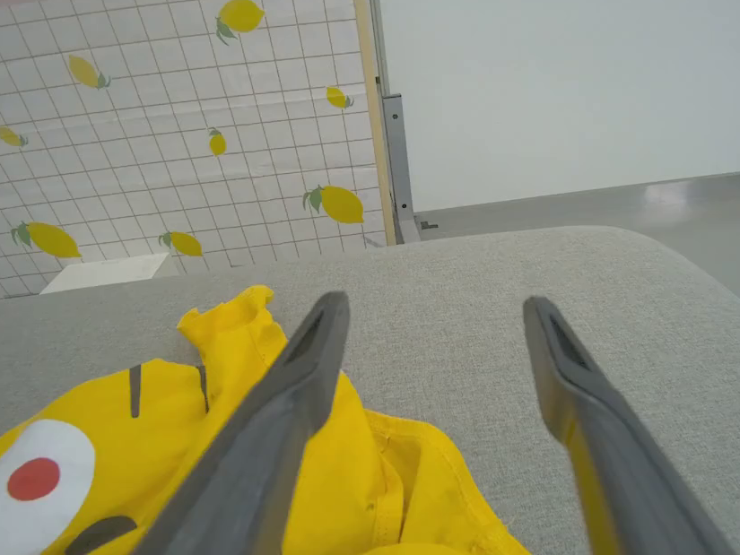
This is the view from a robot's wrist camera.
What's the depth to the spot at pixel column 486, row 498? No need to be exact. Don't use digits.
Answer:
twenty-one centimetres
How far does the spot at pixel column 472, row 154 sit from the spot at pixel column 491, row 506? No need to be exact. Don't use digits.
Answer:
ninety-three centimetres
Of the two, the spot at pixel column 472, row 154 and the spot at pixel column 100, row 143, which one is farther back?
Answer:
the spot at pixel column 472, row 154
